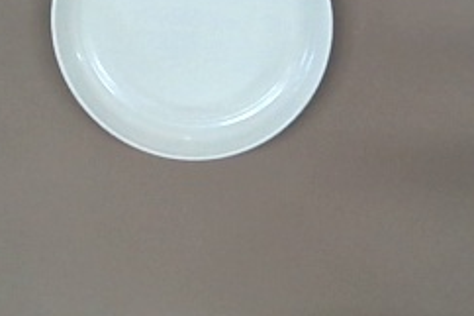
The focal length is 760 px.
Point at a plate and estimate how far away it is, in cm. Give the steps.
Position in the image: (190, 20)
Opposite edges: (51, 22), (331, 22)
Size in the image = 331 - 51 = 280 px
Real size: about 20.0 cm
Depth = focal length * real size / size in the image = 760 * 20.0 / 280 = 54.3 cm
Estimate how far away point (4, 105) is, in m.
0.580
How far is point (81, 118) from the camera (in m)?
0.582
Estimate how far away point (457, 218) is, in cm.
59.4
